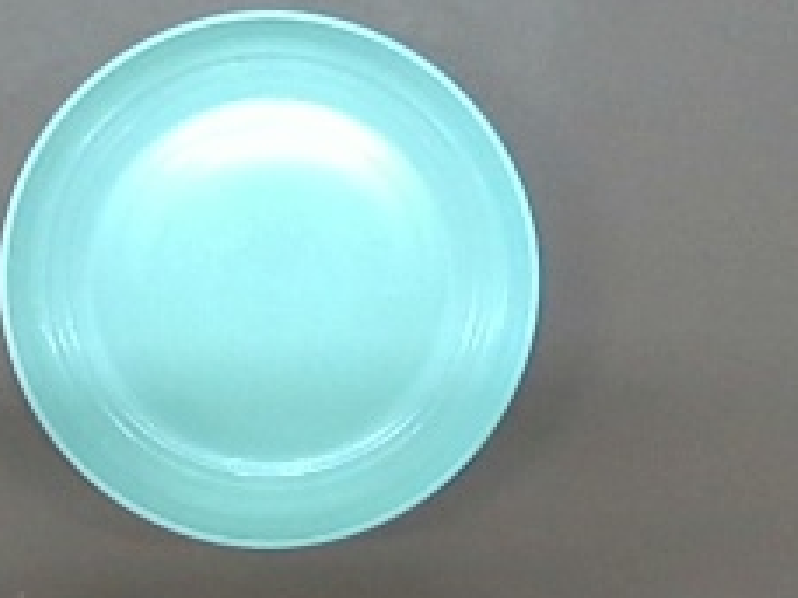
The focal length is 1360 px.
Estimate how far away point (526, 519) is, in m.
0.54
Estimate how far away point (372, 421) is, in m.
0.52
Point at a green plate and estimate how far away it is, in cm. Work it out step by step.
Position in the image: (271, 267)
Endpoints: (80, 90), (456, 466)
Size in the image = √((456 - 80)² + (466 - 90)²) = 532 px
Real size ≈ 19.6 cm
Depth = focal length · real size / size in the image = 1360 · 19.6 / 532 = 50.1 cm
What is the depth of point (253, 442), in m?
0.52
